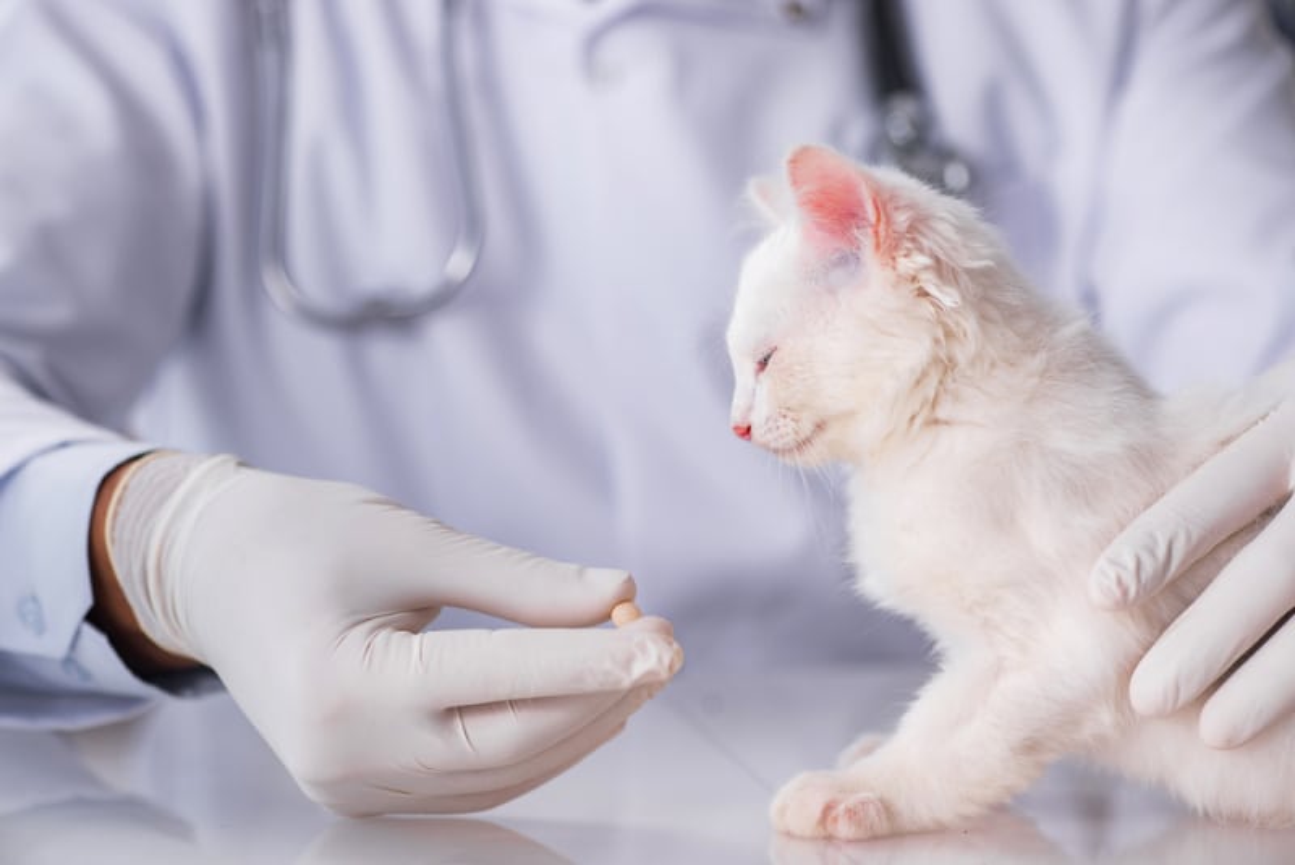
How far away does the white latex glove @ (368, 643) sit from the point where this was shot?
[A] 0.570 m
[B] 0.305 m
[A] 0.570 m
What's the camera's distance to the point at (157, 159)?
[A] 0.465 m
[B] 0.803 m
[B] 0.803 m
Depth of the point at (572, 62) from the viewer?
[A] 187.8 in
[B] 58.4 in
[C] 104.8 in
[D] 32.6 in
[D] 32.6 in
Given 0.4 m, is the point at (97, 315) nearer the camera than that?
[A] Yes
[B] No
[B] No
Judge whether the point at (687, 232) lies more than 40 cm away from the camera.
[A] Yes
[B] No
[A] Yes
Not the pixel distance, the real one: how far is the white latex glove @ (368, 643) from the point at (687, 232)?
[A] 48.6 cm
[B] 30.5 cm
[B] 30.5 cm
